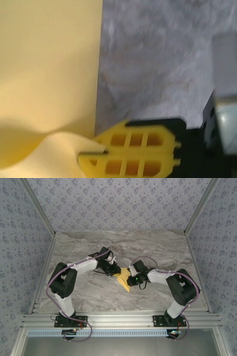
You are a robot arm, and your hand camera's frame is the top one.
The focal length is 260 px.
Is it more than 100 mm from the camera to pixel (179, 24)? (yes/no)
Yes
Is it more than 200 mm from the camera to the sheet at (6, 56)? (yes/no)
No
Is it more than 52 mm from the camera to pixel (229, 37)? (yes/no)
Yes
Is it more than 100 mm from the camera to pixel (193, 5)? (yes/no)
Yes
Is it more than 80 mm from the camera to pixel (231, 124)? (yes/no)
Yes
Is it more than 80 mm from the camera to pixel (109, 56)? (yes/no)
Yes
